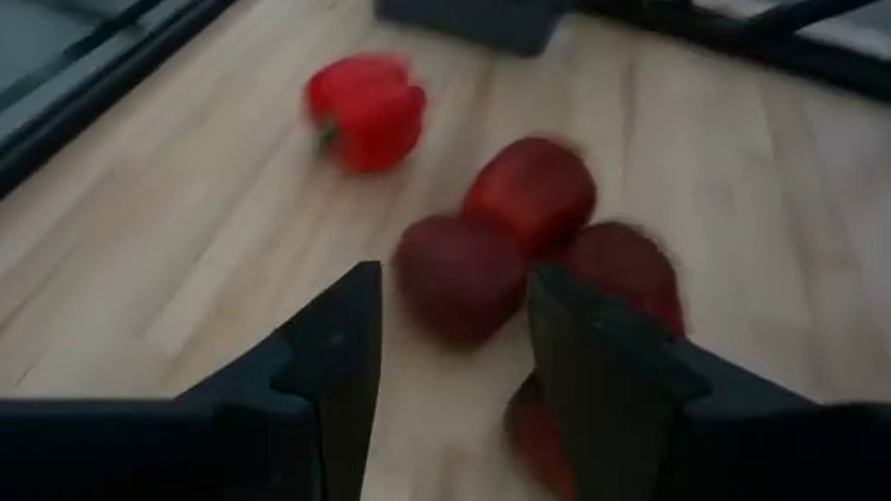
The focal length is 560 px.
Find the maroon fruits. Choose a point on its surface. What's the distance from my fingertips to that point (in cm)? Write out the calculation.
Where the fingertips would meet: at (464, 292), depth ≈ 11.0 cm
Maroon fruits: at (450, 277), depth ≈ 29.4 cm
Ahead = object depth - fingertip depth = 29.4 - 11.0 = 18.4 cm
Right of the fingertips ≈ 1.0 cm
Down from the fingertips ≈ 2.4 cm
Straight-line distance = √(ahead² + right² + down²) = √(18.4² + 1.0² + 2.4²) = 18.6 cm
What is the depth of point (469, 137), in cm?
45.6
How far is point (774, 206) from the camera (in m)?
0.454
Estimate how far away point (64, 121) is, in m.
0.380
